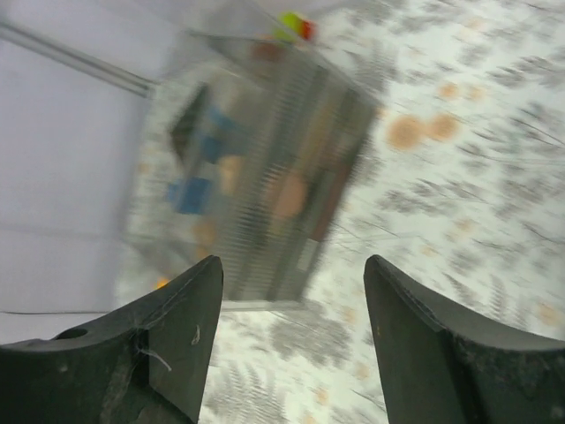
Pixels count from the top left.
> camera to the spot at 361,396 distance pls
around 15.1 inches
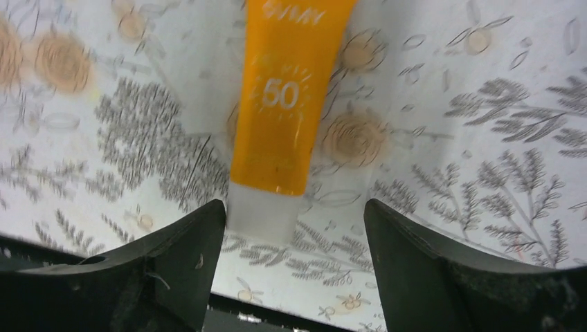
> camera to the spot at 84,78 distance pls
around 5.8 inches
